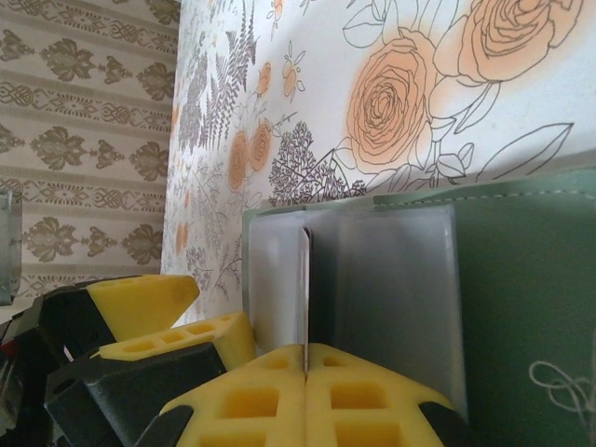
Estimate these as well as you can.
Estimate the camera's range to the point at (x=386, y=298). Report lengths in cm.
9.8 centimeters
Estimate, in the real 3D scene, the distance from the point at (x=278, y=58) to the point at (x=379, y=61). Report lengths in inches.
3.6 inches
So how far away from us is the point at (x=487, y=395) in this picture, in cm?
7.3 centimeters
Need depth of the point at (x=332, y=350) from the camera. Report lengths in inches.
3.3 inches
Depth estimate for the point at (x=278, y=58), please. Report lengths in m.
0.192 meters
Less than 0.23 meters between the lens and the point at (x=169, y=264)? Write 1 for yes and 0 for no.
0
